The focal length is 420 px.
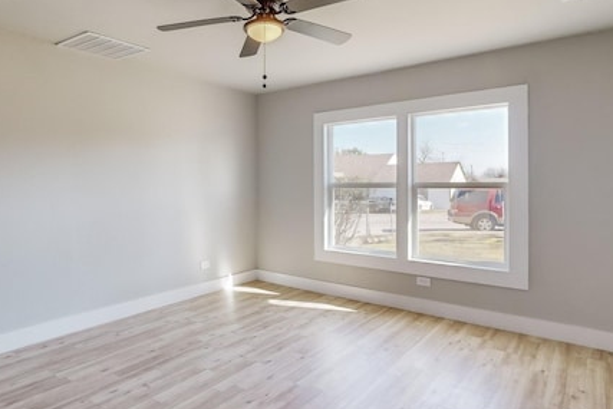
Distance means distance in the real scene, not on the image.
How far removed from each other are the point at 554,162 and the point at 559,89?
0.63 metres

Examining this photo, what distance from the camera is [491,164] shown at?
4.21 m

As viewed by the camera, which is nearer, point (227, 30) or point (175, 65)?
point (227, 30)

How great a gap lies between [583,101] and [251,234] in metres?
3.90

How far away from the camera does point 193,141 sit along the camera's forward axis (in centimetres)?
481

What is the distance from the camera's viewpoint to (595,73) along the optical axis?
11.9ft

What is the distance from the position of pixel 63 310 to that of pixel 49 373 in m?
0.83

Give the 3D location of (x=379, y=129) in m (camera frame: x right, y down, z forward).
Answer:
(0.83, -0.88, 4.90)

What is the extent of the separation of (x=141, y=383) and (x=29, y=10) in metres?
2.78

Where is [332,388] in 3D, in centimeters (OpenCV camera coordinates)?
(16, 122, 289)

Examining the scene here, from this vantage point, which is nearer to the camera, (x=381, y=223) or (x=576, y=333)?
(x=576, y=333)

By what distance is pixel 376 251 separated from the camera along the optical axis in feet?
16.2

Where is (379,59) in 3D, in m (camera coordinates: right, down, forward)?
(0.72, -1.47, 4.23)

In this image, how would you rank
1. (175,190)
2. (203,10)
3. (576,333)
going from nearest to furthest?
(203,10)
(576,333)
(175,190)

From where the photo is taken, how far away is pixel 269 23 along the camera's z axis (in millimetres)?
2423

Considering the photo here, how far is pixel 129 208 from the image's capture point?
4158mm

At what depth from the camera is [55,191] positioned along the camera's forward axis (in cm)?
352

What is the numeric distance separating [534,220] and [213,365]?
9.97 feet

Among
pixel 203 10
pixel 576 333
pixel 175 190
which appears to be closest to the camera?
pixel 203 10

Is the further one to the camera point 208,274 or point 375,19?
point 208,274

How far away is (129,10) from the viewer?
2.84m

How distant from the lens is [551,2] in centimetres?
300

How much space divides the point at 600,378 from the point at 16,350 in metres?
4.41
